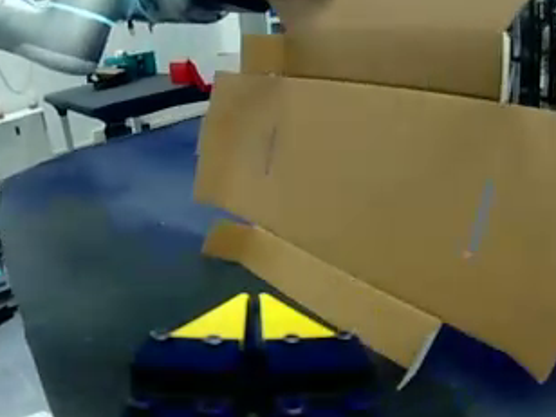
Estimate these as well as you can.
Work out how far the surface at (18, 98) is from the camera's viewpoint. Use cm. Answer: 239.3cm
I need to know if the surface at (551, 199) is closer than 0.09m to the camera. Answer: no
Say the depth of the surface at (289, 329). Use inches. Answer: 3.7in
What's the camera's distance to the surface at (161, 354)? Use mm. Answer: 82mm
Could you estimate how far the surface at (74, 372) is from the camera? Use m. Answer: 0.227m
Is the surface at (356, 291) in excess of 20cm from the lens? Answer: yes
